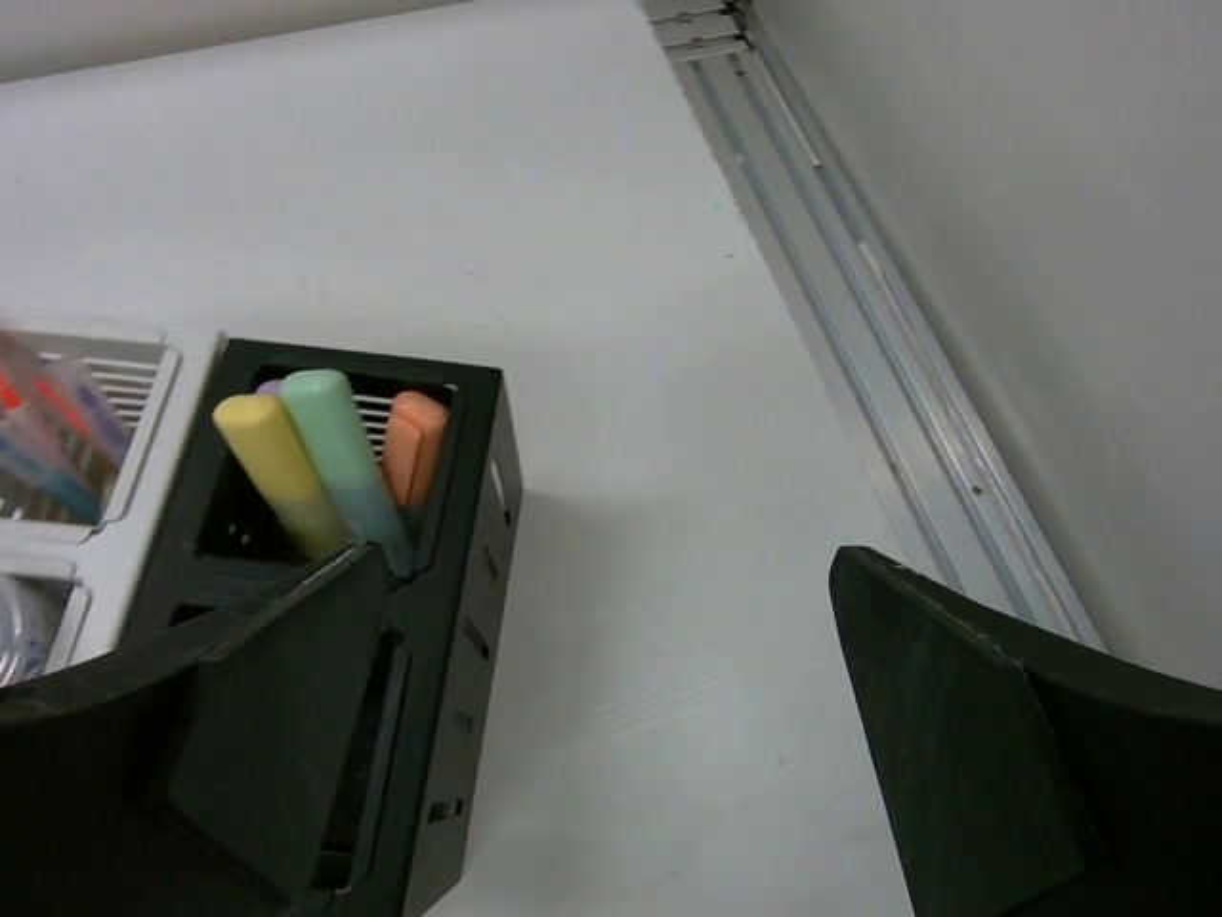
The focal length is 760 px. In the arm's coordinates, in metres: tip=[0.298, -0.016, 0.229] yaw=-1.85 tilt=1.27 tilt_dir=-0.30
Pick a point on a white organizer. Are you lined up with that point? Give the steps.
White organizer: pixel (149, 371)
Spot straight below the gripper: (591, 693)
Gap right in the image ≈ -0.177 m
Gap up in the image ≈ 0.108 m
Image right, in the arm's axes = (cos(yaw), sin(yaw)) = (cos(-1.85), sin(-1.85)) = (-0.276, -0.961)
Image up, in the arm's axes = (-sin(yaw), cos(yaw)) = (0.961, -0.276)
Move = gap right · image right + gap up · image up = -0.177 · (-0.276, -0.961) + 0.108 · (0.961, -0.276) = (0.153, 0.140) m
Target = tip + move = (0.298, -0.016) + (0.153, 0.140) = (0.451, 0.124) m
Distance to move = √(0.153² + 0.140²) = 0.207 m
Lined up (within 0.02 m)? 0.207 ≥ 0.02, so no
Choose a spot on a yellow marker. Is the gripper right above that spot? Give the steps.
Yellow marker: pixel (256, 428)
Spot straight below the gripper: (591, 693)
Gap right in the image ≈ -0.116 m
Gap up in the image ≈ 0.070 m
Image right, in the arm's axes = (cos(yaw), sin(yaw)) = (cos(-1.85), sin(-1.85)) = (-0.276, -0.961)
Image up, in the arm's axes = (-sin(yaw), cos(yaw)) = (0.961, -0.276)
Move = gap right · image right + gap up · image up = -0.116 · (-0.276, -0.961) + 0.070 · (0.961, -0.276) = (0.099, 0.092) m
Target = tip + move = (0.298, -0.016) + (0.099, 0.092) = (0.397, 0.076) m
Distance to move = √(0.099² + 0.092²) = 0.135 m
Lined up (within 0.02 m)? 0.135 ≥ 0.02, so no
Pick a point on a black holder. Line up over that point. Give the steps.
Black holder: pixel (401, 812)
Spot straight below the gripper: (591, 693)
Gap right in the image ≈ -0.058 m
Gap up in the image ≈ -0.048 m
Image right, in the arm's axes = (cos(yaw), sin(yaw)) = (cos(-1.85), sin(-1.85)) = (-0.276, -0.961)
Image up, in the arm's axes = (-sin(yaw), cos(yaw)) = (0.961, -0.276)
Move = gap right · image right + gap up · image up = -0.058 · (-0.276, -0.961) + (-0.048) · (0.961, -0.276) = (-0.030, 0.069) m
Target = tip + move = (0.298, -0.016) + (-0.030, 0.069) = (0.268, 0.053) m
Distance to move = √((-0.030)² + 0.069²) = 0.075 m
Lined up to begin with (within 0.02 m)? 0.075 ≥ 0.02, so no
